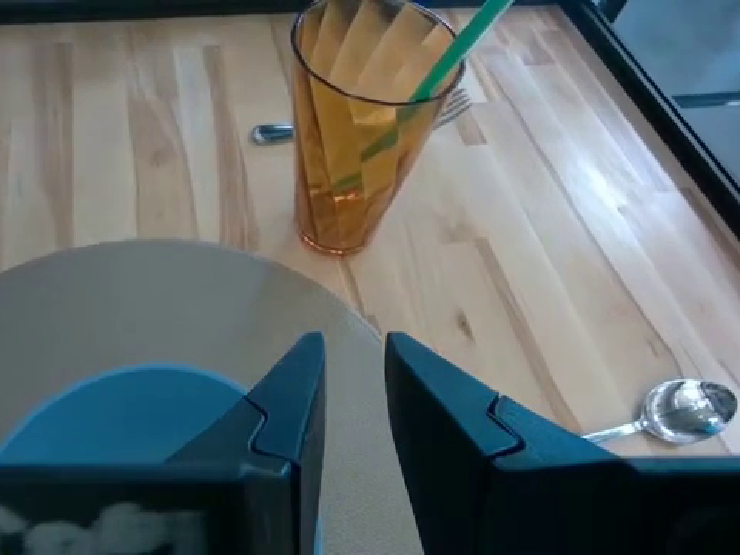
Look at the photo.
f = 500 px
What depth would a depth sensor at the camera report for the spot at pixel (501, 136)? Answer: about 0.475 meters
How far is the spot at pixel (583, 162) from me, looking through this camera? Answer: about 0.479 meters
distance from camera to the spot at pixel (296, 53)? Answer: about 0.245 meters
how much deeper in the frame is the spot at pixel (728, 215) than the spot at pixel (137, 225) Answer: about 0.122 meters
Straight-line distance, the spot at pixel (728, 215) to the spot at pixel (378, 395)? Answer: about 0.367 meters
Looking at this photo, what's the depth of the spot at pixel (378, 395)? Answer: about 0.326 meters
